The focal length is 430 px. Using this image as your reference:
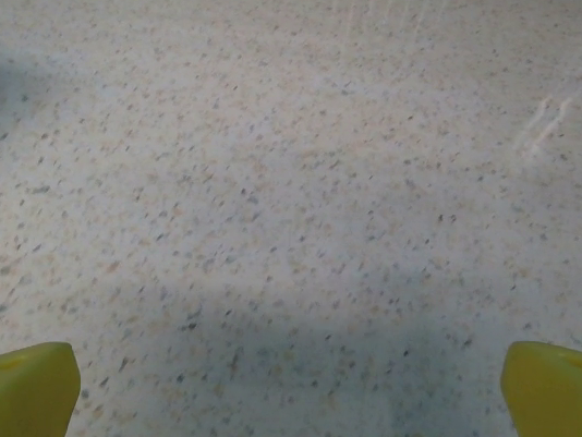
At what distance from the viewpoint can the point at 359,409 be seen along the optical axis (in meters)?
0.157

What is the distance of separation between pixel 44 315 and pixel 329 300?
11.4 cm

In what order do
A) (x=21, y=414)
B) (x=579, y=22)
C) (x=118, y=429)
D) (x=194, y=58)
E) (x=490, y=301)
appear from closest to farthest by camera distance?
(x=21, y=414) → (x=118, y=429) → (x=490, y=301) → (x=194, y=58) → (x=579, y=22)

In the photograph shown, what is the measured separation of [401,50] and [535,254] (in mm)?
177

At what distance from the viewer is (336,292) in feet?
0.607

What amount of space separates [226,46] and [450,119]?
15.7cm

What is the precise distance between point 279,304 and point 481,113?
0.618ft

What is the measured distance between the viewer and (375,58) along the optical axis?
0.300 metres

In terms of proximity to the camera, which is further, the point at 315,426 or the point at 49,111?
the point at 49,111

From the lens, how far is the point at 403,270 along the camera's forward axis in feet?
0.640

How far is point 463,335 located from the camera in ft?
0.588

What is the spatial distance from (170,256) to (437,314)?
0.118m

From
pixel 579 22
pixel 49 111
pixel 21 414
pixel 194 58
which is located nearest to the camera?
pixel 21 414

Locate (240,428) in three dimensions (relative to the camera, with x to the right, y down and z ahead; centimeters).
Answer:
(-1.8, 7.3, 14.9)

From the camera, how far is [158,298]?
17.5 cm

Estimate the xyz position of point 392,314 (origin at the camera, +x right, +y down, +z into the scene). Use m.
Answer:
(0.043, 0.040, 0.182)

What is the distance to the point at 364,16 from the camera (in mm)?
335

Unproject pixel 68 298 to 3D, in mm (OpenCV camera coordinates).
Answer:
(-90, 32, 171)

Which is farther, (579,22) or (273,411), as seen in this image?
(579,22)

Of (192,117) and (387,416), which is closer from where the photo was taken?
(387,416)

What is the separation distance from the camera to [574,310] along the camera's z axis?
19.2 cm

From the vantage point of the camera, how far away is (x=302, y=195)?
0.216 metres

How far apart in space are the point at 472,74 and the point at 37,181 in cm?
28.2
